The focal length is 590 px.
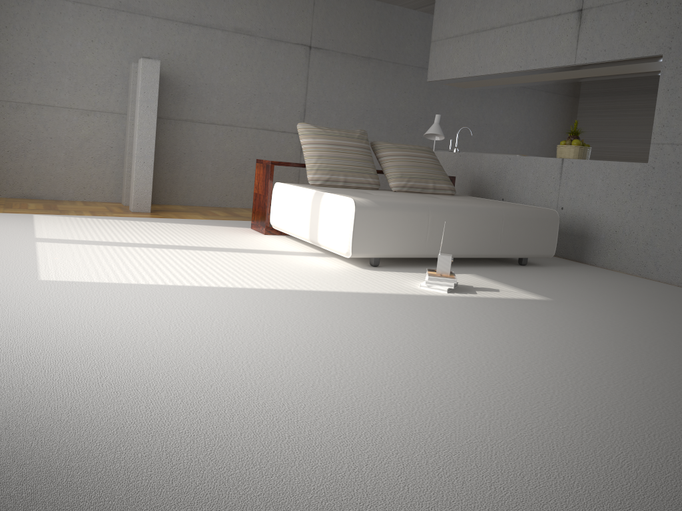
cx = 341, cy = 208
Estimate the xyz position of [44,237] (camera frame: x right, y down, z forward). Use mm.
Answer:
(-2234, 222, 4442)

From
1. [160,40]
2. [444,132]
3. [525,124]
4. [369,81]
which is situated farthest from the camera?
[525,124]

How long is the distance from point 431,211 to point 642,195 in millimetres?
2090

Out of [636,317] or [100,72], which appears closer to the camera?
[636,317]

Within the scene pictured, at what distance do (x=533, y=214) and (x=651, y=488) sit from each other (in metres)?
3.71

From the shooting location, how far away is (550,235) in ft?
17.2

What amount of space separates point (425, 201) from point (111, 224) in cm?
289

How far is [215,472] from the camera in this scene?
1.47m

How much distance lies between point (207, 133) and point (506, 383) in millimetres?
6157

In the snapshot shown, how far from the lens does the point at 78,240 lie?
14.6ft

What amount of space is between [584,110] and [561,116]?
18.4 inches

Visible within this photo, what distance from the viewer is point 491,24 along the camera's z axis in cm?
706

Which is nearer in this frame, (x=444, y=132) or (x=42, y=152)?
(x=42, y=152)

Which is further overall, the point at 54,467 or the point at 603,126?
the point at 603,126

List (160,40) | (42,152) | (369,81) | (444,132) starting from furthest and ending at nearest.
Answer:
(444,132) → (369,81) → (160,40) → (42,152)

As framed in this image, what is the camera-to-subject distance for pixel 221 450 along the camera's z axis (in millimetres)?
1575

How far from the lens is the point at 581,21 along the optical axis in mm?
5916

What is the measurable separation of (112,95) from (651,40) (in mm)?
5829

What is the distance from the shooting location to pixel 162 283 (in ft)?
11.0

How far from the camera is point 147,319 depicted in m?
2.66

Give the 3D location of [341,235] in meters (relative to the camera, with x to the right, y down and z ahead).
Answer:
(0.00, 0.20, 4.38)

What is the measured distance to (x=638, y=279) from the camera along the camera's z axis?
5.11m

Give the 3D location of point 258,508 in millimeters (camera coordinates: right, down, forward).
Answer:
(-187, 682, 1339)
